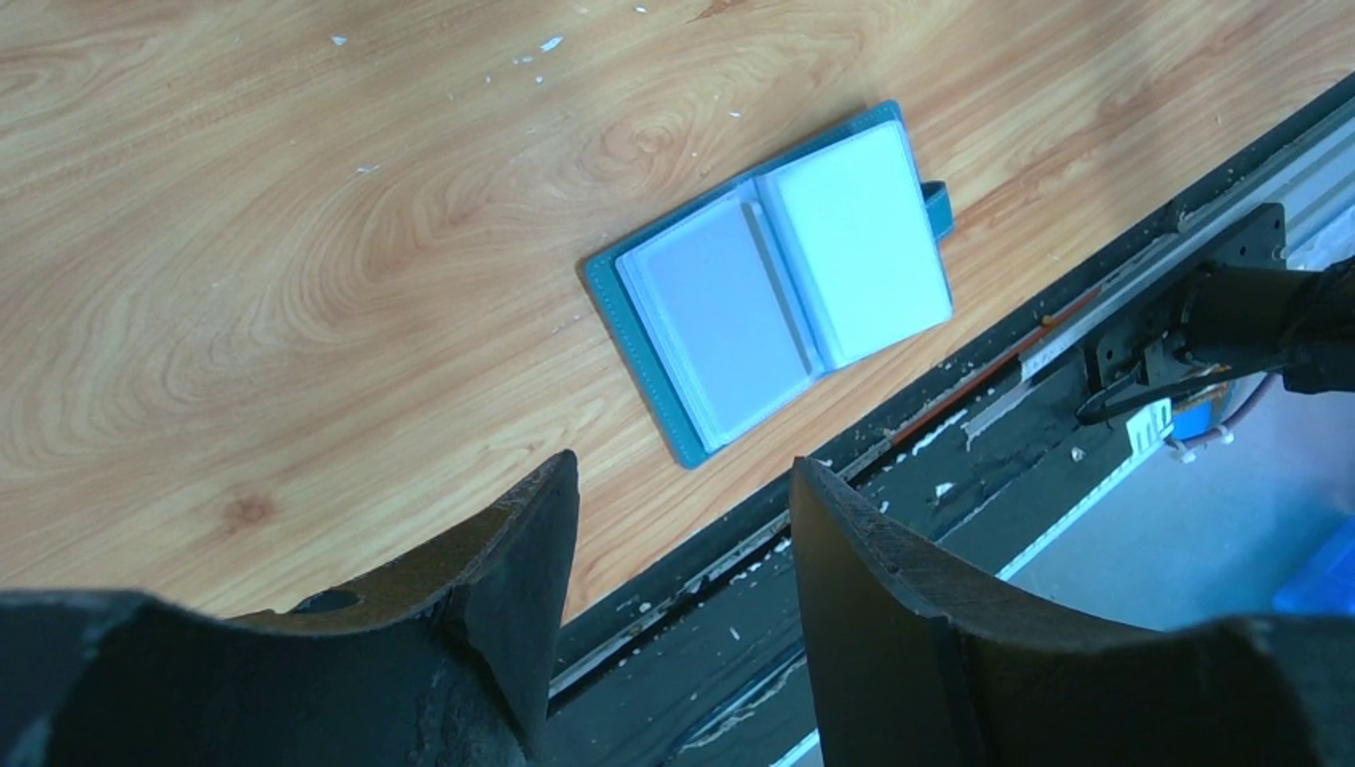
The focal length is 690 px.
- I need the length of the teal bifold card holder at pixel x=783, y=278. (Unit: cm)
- I'd say 16.1 centimetres.
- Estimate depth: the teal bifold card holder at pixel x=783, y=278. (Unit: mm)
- Maybe 303 millimetres.
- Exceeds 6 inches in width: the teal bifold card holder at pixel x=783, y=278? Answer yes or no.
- No.
